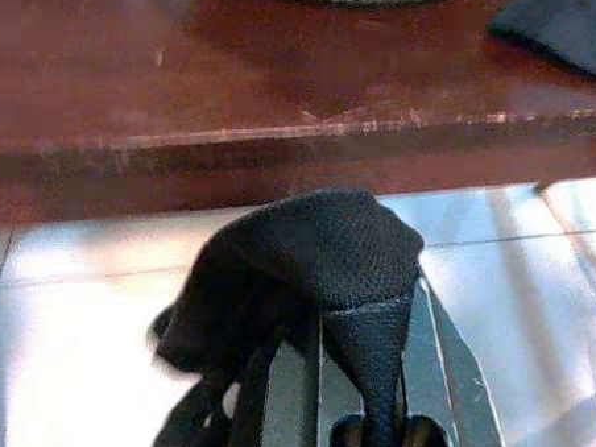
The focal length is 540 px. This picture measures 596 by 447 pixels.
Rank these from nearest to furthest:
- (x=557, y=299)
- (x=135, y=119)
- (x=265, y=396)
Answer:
(x=265, y=396) → (x=135, y=119) → (x=557, y=299)

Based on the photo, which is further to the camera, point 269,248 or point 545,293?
point 545,293

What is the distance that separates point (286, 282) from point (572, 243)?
1.142 meters

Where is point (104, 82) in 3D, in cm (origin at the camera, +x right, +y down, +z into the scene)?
(-9.7, -7.1, 26.9)

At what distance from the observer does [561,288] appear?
99.8 centimetres

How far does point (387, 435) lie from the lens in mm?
73

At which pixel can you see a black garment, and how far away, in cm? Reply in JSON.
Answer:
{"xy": [318, 257], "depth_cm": 7.9}

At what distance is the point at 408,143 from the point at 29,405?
2.592 feet

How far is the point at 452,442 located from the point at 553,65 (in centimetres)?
28.8

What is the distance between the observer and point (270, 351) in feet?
0.259

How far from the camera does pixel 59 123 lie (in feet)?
0.822

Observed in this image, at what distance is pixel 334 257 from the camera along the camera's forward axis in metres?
0.078

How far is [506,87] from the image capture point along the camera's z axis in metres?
0.284

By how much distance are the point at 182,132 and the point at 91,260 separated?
2.723ft

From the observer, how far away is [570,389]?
2.845 feet

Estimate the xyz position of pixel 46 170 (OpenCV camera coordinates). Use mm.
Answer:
(-118, -25, 254)

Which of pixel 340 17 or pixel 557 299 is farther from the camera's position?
pixel 557 299

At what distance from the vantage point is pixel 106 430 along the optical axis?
2.661 feet
